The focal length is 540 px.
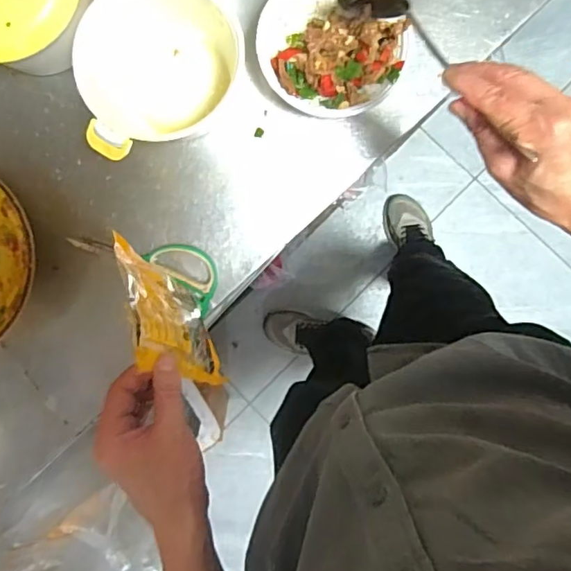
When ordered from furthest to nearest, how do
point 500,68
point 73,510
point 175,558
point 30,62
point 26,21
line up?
point 73,510 → point 30,62 → point 26,21 → point 175,558 → point 500,68

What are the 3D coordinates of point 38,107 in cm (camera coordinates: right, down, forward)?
(-31.7, -22.8, 63.0)

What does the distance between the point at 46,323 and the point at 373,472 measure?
1.482ft

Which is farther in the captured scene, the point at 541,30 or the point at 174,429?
the point at 541,30

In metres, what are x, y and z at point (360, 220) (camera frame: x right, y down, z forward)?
(0.187, -0.178, 1.392)

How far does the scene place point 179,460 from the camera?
0.434 meters

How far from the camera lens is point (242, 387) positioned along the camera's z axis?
1.428m

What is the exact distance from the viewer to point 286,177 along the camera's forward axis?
63.5 centimetres

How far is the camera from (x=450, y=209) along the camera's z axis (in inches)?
55.60

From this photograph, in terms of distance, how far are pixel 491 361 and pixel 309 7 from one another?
40.7cm

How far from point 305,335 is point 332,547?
0.995 metres

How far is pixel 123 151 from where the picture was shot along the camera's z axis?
511 millimetres

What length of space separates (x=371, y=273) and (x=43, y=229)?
2.998ft

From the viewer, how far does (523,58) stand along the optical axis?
135.5cm

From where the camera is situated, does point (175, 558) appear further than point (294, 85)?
No

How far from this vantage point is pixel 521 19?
61.6 cm

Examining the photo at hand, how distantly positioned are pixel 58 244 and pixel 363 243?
886 mm

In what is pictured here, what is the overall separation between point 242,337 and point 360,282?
0.330 m

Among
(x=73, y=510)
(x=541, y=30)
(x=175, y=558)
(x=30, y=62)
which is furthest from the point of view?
(x=541, y=30)

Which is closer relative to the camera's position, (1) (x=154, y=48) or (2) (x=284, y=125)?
(1) (x=154, y=48)

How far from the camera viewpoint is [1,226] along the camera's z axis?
608 millimetres

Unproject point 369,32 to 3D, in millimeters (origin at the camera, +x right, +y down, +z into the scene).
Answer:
(92, -280, 562)

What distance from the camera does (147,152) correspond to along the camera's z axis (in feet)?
2.040
